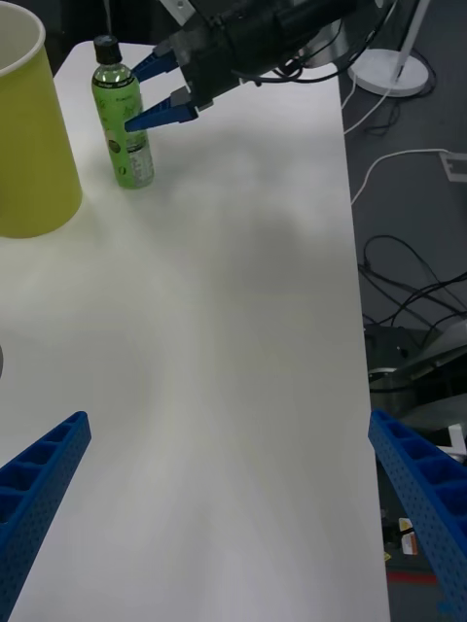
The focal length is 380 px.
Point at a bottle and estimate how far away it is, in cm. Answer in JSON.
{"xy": [123, 125], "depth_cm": 51.2}
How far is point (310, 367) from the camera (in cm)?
44.6
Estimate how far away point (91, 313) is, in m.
0.484
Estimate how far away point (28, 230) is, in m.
0.538
